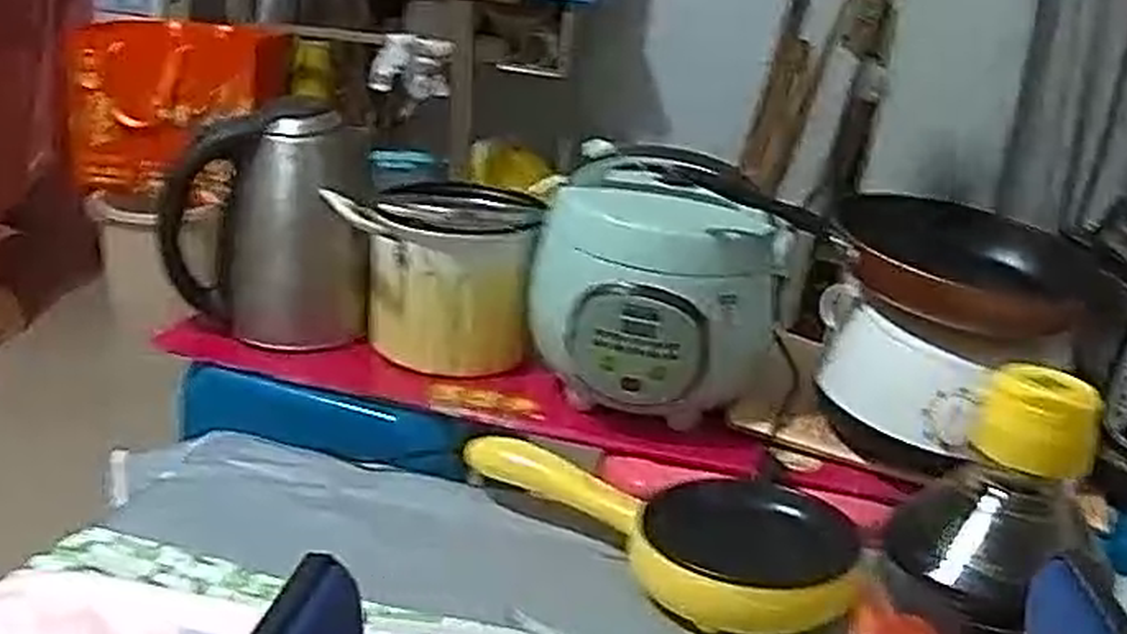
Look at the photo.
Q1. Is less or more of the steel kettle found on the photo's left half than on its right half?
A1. more

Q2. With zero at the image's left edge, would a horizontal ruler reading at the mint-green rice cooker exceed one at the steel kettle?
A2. yes

